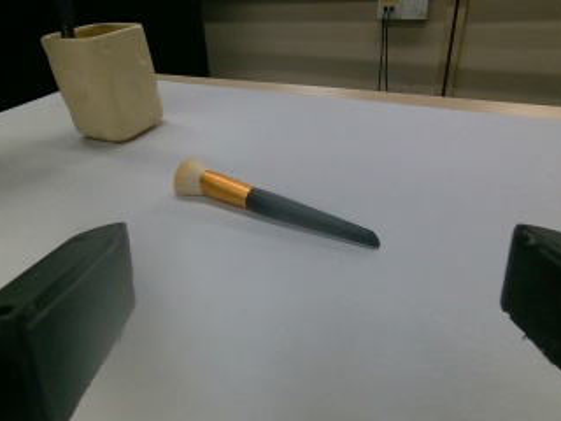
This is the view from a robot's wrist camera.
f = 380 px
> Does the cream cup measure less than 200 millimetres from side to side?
Yes
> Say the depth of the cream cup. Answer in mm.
Approximately 374 millimetres
